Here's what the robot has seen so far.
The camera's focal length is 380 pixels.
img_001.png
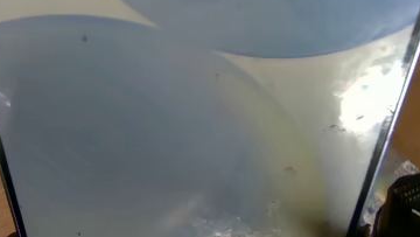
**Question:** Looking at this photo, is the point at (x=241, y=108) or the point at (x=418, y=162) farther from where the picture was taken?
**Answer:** the point at (x=418, y=162)

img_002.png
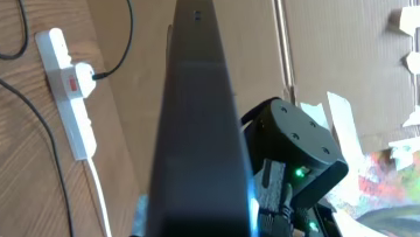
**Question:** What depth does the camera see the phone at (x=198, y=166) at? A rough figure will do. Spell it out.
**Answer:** six centimetres

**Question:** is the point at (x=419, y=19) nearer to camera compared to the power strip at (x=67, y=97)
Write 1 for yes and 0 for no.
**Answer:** 0

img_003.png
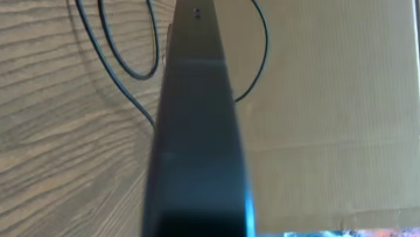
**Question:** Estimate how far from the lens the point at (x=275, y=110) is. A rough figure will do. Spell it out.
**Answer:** ninety centimetres

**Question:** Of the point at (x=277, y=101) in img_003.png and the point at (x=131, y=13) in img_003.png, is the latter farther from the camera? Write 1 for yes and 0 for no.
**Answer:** 0

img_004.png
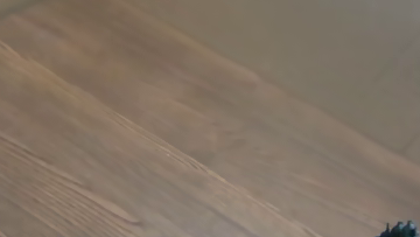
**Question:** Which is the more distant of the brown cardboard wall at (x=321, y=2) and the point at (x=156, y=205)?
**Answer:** the brown cardboard wall at (x=321, y=2)

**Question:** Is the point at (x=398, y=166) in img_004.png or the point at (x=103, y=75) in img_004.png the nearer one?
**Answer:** the point at (x=103, y=75) in img_004.png

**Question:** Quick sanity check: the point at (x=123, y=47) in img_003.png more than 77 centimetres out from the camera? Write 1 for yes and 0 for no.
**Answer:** 0

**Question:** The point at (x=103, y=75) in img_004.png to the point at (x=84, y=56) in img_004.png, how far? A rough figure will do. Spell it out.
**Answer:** six centimetres

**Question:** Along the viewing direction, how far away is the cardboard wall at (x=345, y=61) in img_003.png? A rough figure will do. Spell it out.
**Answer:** eighty-six centimetres

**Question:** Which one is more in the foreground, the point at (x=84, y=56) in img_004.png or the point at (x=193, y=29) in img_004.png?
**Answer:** the point at (x=84, y=56) in img_004.png

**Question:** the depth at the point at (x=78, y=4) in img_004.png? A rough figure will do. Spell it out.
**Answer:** eighty-six centimetres

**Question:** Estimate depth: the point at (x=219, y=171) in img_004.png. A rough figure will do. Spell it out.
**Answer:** sixty-five centimetres

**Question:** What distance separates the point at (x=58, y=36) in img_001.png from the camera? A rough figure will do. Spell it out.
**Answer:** six centimetres

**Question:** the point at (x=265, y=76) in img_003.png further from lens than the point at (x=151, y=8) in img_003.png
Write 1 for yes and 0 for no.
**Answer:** 1

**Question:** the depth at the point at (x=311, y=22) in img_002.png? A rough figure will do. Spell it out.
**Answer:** ninety-two centimetres

